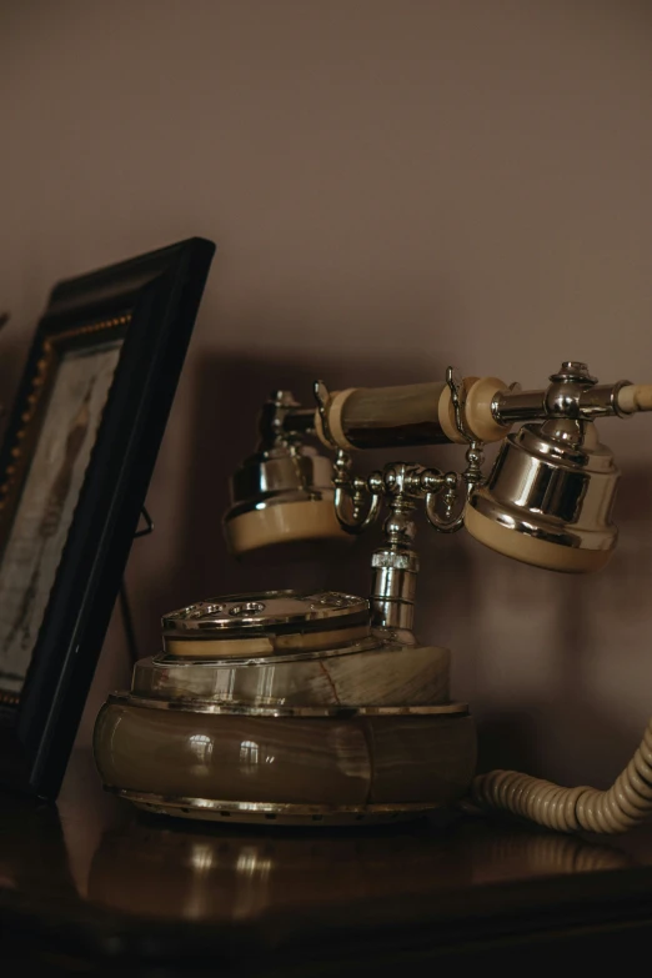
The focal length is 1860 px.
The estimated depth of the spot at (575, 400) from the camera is 84.6 centimetres.
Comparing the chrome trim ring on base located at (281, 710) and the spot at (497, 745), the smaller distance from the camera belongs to the chrome trim ring on base located at (281, 710).
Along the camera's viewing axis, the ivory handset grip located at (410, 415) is 95.4 centimetres out.
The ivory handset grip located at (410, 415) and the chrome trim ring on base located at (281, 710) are 19.1 centimetres apart.
